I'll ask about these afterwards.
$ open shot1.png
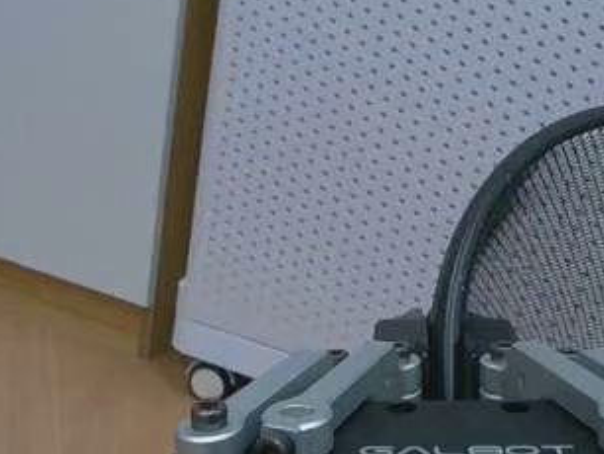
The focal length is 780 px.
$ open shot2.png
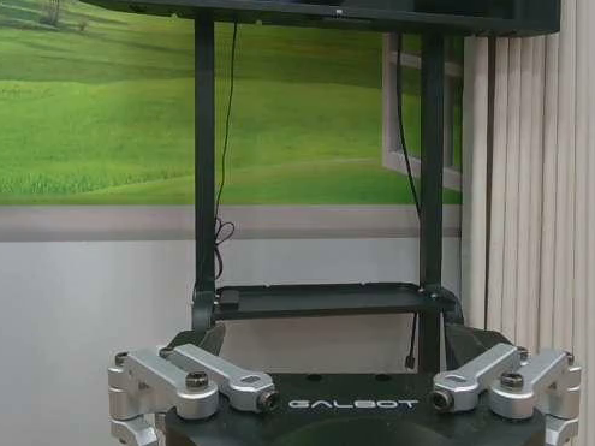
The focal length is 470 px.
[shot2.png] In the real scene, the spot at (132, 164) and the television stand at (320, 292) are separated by 52.9cm, point to point.
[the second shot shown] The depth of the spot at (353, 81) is 114.7cm.
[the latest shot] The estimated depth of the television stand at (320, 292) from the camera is 103.3cm.
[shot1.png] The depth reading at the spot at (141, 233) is 94.6cm.
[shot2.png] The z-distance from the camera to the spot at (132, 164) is 111.1cm.
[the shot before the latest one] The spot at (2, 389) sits 91.3cm from the camera.
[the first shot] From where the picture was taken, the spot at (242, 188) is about 83.5cm away.
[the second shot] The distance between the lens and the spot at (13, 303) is 110.4cm.
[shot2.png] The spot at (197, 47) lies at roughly 98.1cm from the camera.
